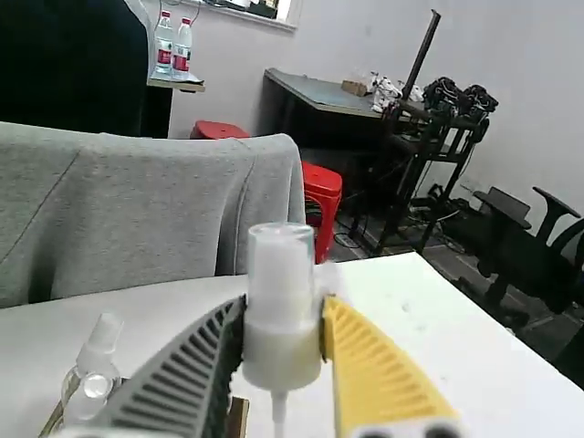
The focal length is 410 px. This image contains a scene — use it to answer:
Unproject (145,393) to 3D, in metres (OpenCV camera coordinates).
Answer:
(-0.030, 0.035, 0.083)

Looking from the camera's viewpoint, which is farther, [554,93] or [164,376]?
[554,93]

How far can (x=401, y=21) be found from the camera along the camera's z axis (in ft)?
8.257

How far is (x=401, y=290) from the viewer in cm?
64.9

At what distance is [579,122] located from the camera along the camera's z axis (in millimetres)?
1746

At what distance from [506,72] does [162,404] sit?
2342 millimetres

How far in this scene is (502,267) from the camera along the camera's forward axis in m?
1.381

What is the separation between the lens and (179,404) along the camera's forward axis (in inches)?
3.23

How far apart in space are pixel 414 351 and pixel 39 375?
43.1 centimetres

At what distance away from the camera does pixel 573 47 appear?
1.755 m

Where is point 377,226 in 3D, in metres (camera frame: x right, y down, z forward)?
(0.419, 0.022, 2.039)

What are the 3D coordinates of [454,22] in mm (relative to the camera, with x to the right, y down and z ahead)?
(885, -1090, 2257)

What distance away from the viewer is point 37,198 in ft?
1.420

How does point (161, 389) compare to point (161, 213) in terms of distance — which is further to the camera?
point (161, 213)

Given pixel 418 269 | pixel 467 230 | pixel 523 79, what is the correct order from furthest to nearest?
pixel 523 79 > pixel 467 230 > pixel 418 269

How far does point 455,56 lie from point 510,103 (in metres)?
0.435

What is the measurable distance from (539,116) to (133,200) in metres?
1.988

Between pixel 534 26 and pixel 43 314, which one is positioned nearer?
pixel 43 314

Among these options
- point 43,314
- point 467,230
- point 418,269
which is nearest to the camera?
point 43,314

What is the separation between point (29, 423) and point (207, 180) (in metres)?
0.312

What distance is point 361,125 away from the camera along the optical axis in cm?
188.3

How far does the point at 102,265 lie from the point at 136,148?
0.163m

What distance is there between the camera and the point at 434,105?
1.451 metres
